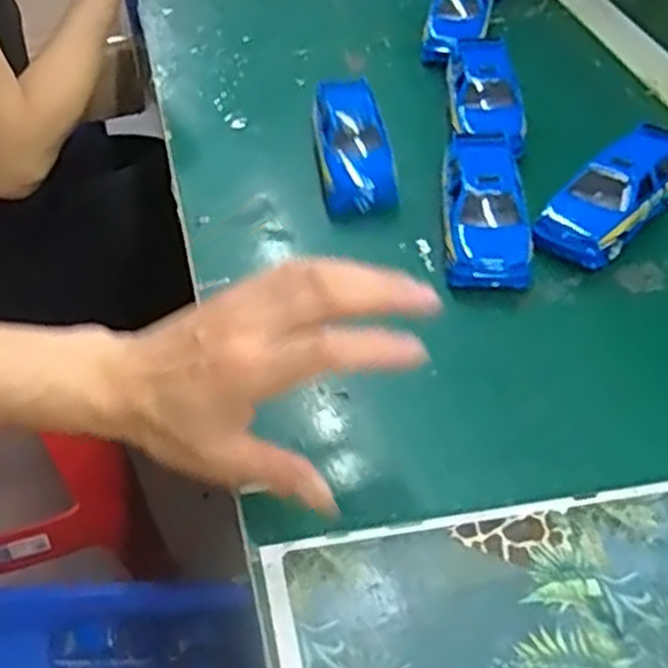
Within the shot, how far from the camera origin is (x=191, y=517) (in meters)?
1.222

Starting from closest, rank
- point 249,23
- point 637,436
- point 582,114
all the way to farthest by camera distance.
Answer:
point 637,436 → point 582,114 → point 249,23

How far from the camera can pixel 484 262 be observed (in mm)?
558

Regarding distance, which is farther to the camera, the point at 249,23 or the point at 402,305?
the point at 249,23

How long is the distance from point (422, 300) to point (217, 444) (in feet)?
0.402

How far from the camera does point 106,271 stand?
99.0 centimetres

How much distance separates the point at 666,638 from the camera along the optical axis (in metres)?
0.406

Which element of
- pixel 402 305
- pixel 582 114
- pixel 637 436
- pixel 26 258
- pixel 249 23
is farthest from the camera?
pixel 26 258

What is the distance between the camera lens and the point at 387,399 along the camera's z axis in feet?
1.609

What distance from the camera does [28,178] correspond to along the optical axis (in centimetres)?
69.6

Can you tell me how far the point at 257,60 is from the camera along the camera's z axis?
78.4cm

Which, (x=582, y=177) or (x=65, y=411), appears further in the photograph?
(x=582, y=177)

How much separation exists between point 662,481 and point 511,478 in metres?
0.076

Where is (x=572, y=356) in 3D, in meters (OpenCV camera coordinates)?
(0.140, 0.013, 0.529)

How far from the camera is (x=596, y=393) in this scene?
506 millimetres

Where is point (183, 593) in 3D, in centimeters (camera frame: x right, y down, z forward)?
(-18.7, 32.0, 101.6)

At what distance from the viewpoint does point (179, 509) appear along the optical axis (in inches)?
47.93

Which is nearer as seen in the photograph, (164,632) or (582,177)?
(582,177)

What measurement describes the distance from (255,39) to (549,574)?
584 millimetres

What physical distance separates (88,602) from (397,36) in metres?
0.734

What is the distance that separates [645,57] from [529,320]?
1.098 feet

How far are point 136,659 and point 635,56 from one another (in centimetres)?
82.0

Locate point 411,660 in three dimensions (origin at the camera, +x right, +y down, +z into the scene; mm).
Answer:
(34, 150, 394)
